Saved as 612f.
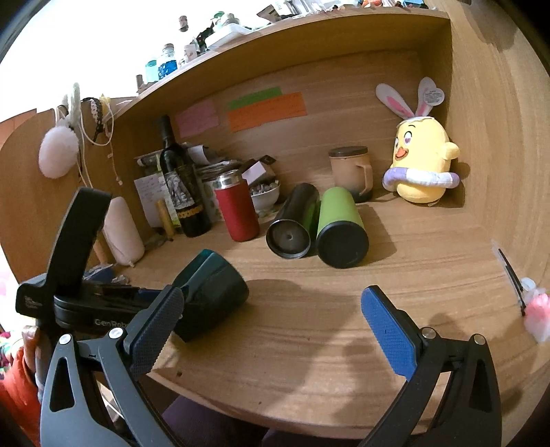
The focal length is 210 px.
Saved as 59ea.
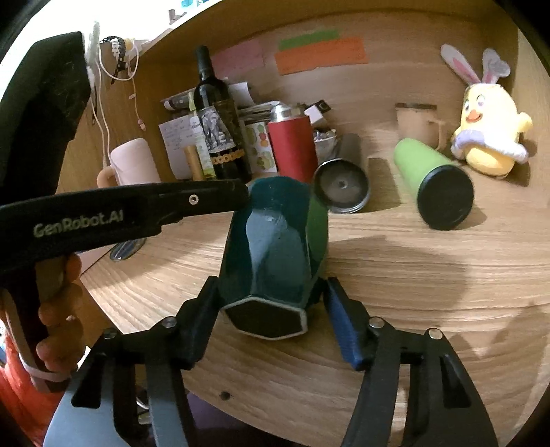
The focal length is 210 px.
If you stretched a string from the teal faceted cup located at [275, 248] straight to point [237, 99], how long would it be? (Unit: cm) around 38.7 centimetres
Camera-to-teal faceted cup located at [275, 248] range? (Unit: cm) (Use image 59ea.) around 9.9 centimetres
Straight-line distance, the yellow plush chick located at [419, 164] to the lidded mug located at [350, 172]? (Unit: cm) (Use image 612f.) around 14.5 centimetres
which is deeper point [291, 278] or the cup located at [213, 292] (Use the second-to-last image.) point [291, 278]
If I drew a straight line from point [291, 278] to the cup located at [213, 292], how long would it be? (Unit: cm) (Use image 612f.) around 10.9 centimetres
